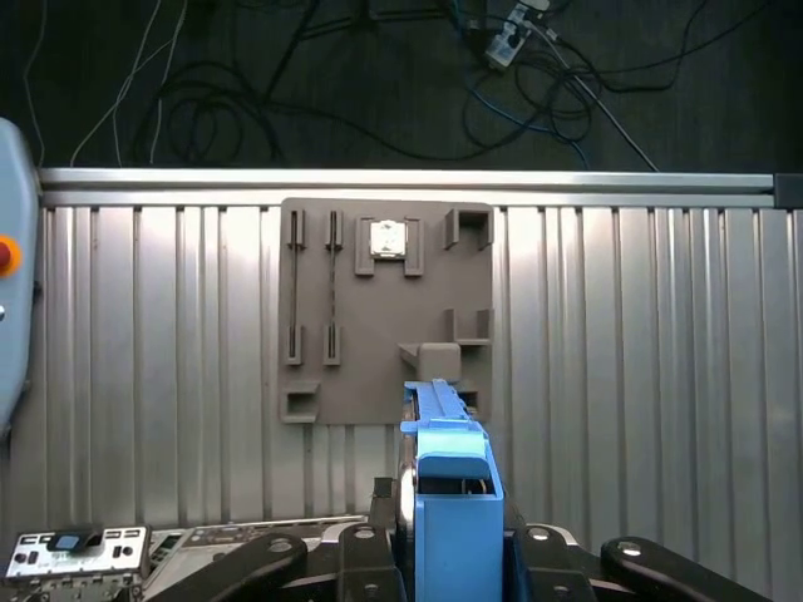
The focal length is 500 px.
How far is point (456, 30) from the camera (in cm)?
130.4
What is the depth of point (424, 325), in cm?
48.0
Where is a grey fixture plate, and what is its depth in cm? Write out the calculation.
Location: (377, 312)
Endpoints: (383, 424), (387, 201)
Apparent span = sqrt((387 - 383)^2 + (424 - 201)^2) = 223 px
Physical span: about 21.4 cm
Depth = focal length * physical span / apparent span = 500 * 21.4 / 223 = 48.0 cm
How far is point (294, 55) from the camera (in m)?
1.275
